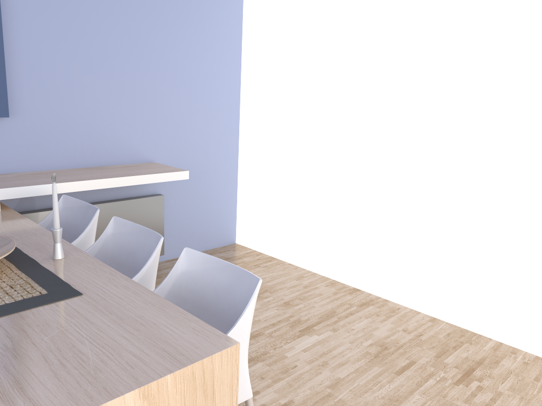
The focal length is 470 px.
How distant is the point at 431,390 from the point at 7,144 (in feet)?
9.27

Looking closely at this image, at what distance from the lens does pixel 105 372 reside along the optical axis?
115 centimetres

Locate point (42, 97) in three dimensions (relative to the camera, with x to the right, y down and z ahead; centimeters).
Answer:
(-147, -68, 302)

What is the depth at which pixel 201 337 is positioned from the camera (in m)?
1.33

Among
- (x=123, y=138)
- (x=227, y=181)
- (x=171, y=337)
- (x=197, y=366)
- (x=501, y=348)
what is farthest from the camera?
(x=227, y=181)

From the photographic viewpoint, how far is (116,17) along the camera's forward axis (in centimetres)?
326

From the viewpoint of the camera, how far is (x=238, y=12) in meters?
4.00

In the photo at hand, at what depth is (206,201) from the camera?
4.15 m

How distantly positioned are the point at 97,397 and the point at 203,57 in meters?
3.23

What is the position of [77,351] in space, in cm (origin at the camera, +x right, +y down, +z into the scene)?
(-51, 39, 123)

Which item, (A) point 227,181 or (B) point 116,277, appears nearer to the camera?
(B) point 116,277

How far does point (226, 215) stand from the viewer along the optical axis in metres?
4.35

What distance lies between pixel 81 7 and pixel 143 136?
962 millimetres

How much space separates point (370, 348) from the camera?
107 inches

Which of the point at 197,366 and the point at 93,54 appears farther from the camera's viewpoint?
the point at 93,54

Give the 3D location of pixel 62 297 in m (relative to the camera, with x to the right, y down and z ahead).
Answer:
(-0.68, 0.31, 1.53)

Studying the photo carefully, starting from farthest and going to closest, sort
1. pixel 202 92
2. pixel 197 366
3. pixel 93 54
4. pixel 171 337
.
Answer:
pixel 202 92
pixel 93 54
pixel 171 337
pixel 197 366

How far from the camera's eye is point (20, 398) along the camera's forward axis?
3.40ft

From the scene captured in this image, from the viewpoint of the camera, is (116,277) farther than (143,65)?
No

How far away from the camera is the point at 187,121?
3.85 metres

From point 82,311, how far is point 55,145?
2.02 meters

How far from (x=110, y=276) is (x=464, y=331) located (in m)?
2.26

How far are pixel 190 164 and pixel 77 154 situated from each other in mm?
971
